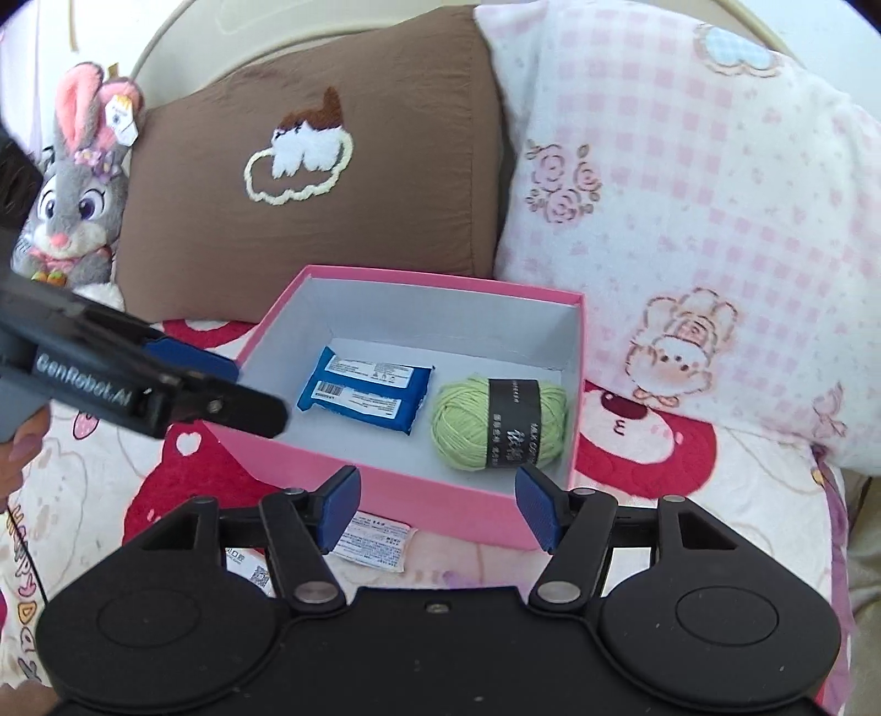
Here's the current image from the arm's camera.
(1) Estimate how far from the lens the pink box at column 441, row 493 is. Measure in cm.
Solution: I'd say 26 cm.
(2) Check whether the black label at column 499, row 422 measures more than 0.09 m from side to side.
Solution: no
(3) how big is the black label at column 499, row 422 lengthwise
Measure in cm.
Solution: 7 cm end to end.
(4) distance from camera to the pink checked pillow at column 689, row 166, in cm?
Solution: I'd say 25 cm.
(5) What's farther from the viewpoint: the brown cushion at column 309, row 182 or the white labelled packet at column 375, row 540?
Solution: The brown cushion is farther.
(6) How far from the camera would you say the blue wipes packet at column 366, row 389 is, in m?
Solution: Depth: 0.41 m.
